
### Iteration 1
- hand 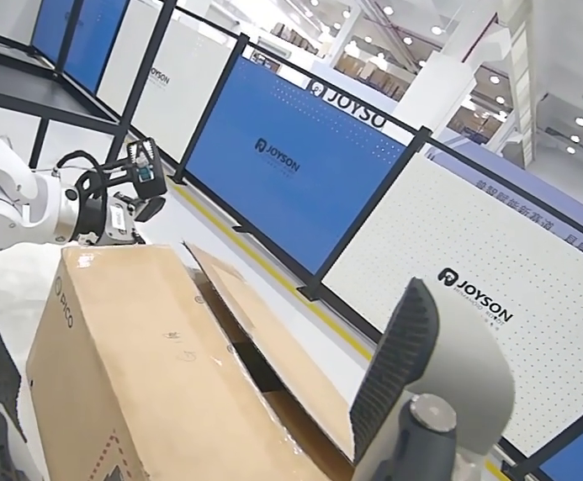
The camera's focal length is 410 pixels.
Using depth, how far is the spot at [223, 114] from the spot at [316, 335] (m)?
1.77

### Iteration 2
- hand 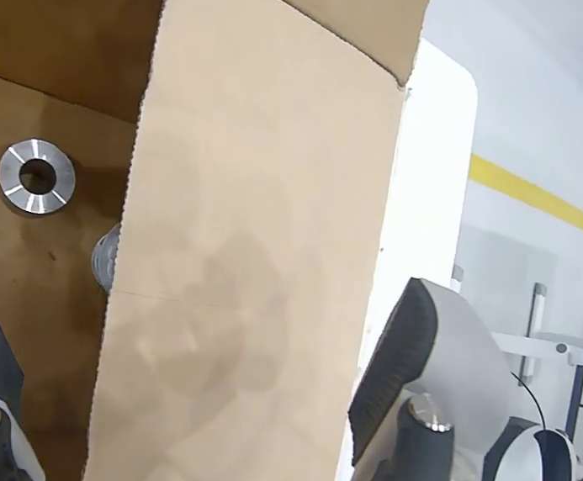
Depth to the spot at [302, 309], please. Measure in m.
0.18
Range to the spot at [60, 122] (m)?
0.25
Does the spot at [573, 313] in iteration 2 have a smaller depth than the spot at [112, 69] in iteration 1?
yes
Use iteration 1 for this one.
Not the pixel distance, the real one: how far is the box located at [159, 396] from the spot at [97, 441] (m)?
0.06
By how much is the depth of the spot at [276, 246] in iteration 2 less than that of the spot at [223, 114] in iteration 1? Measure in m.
2.90
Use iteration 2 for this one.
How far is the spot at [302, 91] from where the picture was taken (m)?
0.18
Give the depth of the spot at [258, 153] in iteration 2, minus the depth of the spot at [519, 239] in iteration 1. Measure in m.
-2.07
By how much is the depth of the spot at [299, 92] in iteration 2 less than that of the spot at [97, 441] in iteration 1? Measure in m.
0.09
